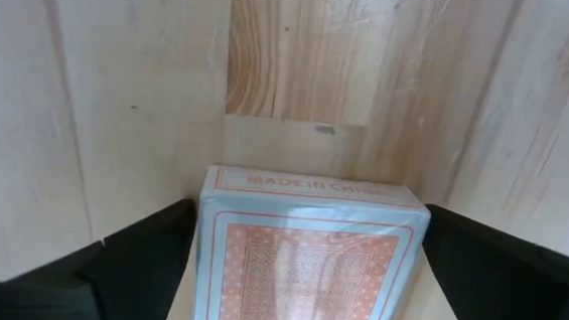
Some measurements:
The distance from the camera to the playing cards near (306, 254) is 11.1 cm.
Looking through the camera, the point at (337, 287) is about 11.9 cm away.
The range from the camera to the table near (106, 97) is 9.0 cm.
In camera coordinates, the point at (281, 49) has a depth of 8.9 cm.
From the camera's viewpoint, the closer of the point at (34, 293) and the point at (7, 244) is the point at (34, 293).
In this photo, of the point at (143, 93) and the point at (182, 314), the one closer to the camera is the point at (143, 93).
